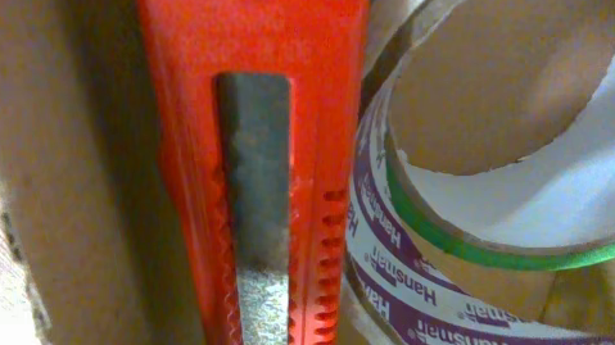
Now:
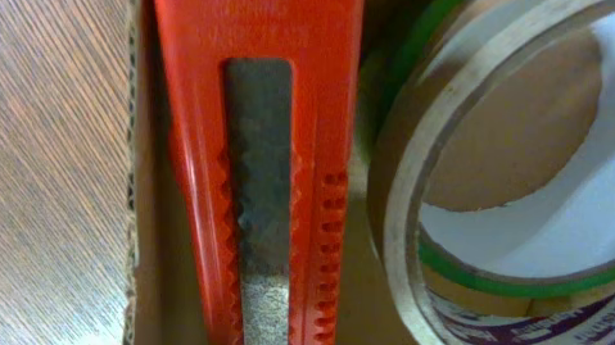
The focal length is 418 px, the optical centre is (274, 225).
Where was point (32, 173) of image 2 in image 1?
out of view
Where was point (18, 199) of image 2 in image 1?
out of view
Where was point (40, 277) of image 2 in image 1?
out of view
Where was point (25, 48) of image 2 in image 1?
out of view
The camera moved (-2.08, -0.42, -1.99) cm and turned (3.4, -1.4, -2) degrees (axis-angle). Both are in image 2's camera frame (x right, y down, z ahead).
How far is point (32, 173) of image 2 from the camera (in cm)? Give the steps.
Match in image 1: out of view, so can't triangulate
Estimated depth ≈ 16.0 cm
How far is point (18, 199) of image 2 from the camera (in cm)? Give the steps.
Match in image 1: out of view, so can't triangulate
Estimated depth ≈ 16.5 cm
